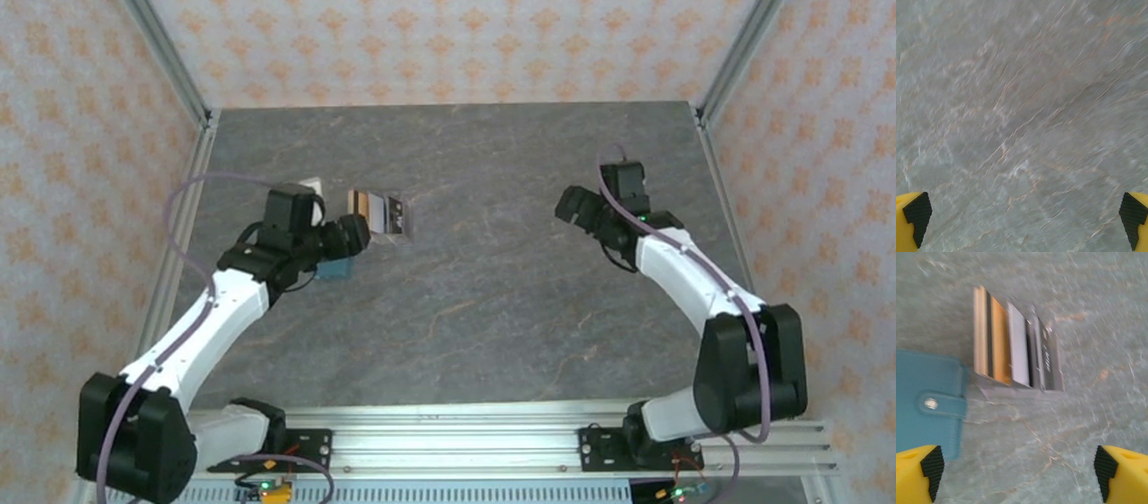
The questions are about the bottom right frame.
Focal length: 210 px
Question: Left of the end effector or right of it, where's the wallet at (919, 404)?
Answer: Left.

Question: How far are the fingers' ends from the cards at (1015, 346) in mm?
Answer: Approx. 134mm.

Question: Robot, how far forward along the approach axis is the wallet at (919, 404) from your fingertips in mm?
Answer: Approx. 94mm.

